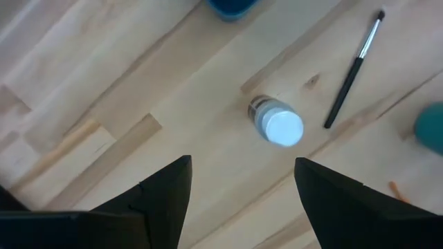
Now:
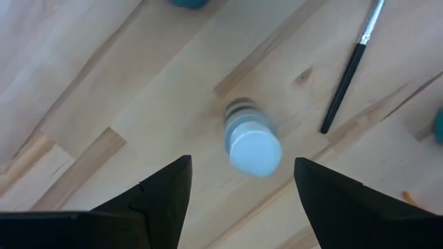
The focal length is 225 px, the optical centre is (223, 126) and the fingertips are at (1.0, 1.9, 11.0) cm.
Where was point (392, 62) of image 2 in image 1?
[384, 73]
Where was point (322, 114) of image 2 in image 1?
[327, 112]
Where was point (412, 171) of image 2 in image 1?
[396, 165]
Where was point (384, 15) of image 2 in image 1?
[379, 35]
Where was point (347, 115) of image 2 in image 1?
[346, 114]
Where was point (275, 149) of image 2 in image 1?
[299, 128]
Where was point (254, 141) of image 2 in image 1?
[284, 121]
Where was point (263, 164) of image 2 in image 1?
[288, 139]
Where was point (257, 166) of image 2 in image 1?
[284, 140]
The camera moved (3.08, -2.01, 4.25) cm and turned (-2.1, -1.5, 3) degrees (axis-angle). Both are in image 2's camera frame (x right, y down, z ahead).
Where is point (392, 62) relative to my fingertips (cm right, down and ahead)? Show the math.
Same point in image 1: (384, 73)
Lens distortion: small
Without the rotation = (384, 73) rotated by (2.1, 1.5, -3) degrees = (391, 54)
Shift in y = 54 - 62 = -8 px, too small to triangulate
Depth ≈ 19.8 cm
Right of the camera ≈ 15.1 cm
Down from the camera ≈ -5.7 cm
From the fingertips = (right, down, depth) - fingertips = (15.1, -5.7, 19.8) - (1.0, 1.9, 11.0) = (14.1, -7.6, 8.8) cm
Is that point where the fingertips would close? no
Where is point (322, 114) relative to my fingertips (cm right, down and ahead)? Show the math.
Same point in image 1: (327, 112)
Lens distortion: small
Without the rotation = (327, 112) rotated by (2.1, 1.5, -3) degrees = (333, 98)
Shift in y = 98 - 114 = -16 px
Pixels from centre = 98 - 126 = -28 px
Depth = (focal length × move down - pixels from centre × move ahead) / shift = (225 × (-2.01) - (-28) × 4.25) / (-16) = (-452.25 - (-119)) / (-16) = -333.25 / (-16) = 20.8 cm
Right of the camera = (x - centre x) × depth / focal length = (322 - 223) × 20.8 / 225 = 9.2 cm
Down from the camera = (y - centre y) × depth / focal length = (114 - 126) × 20.8 / 225 = -1.1 cm
From the fingertips = (right, down, depth) - fingertips = (9.2, -1.1, 20.8) - (1.0, 1.9, 11.0) = (8.2, -3.0, 9.8) cm
Is that point where the fingertips would close? no
